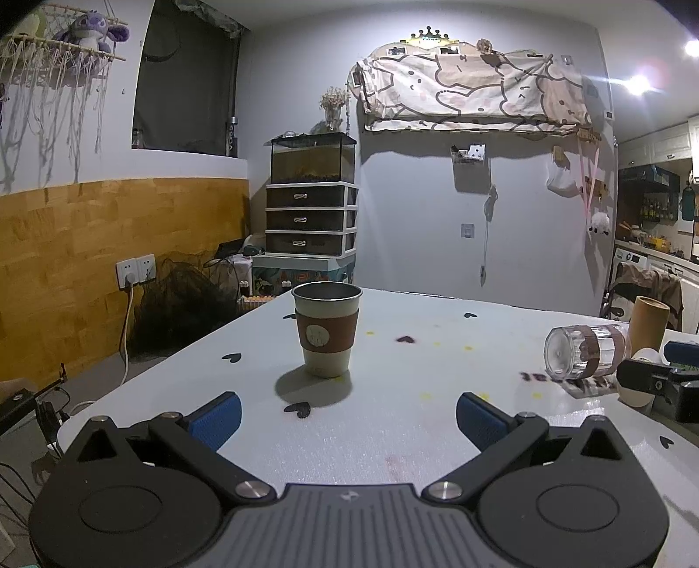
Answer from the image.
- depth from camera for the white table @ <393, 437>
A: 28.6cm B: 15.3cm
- A
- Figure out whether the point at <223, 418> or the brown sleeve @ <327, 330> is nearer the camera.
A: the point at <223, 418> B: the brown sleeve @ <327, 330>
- A
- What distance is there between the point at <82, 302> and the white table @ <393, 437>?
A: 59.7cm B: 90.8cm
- B
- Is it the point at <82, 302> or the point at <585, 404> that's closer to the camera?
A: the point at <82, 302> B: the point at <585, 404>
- B
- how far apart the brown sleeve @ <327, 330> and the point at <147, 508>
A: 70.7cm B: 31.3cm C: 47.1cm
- B
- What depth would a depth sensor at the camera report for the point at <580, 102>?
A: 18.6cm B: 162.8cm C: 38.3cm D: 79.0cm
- D
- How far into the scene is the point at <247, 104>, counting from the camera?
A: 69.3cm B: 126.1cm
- B
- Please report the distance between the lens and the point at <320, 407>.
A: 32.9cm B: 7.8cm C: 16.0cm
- A
